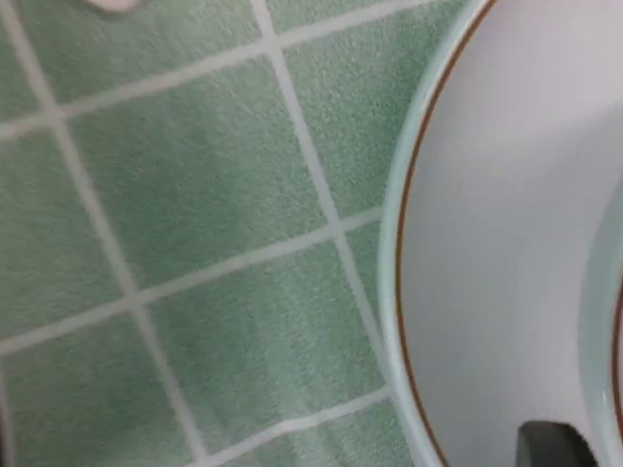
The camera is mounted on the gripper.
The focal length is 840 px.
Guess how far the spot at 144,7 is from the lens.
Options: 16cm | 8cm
16cm
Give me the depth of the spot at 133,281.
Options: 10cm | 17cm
17cm
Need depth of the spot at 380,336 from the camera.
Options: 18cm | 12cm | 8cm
18cm
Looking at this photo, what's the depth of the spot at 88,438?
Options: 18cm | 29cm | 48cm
18cm
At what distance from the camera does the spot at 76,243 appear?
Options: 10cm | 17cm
17cm
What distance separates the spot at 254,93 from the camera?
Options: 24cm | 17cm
17cm
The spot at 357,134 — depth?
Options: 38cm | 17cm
17cm
